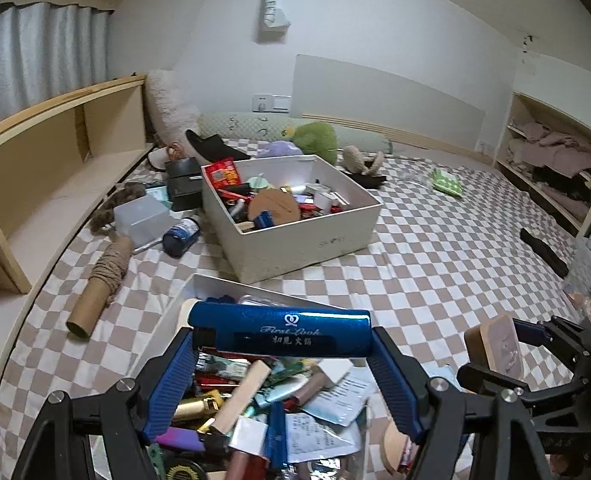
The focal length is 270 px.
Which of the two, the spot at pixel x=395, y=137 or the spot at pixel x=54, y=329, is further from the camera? The spot at pixel x=395, y=137.
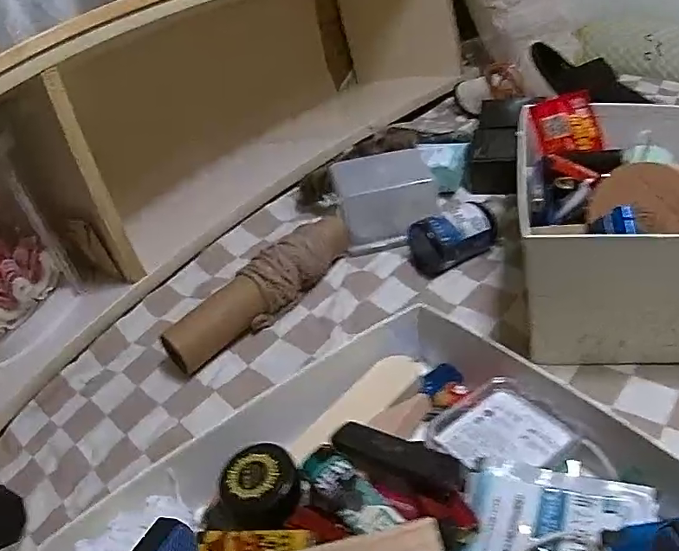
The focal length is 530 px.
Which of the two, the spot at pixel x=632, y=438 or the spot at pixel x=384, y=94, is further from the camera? The spot at pixel x=384, y=94.
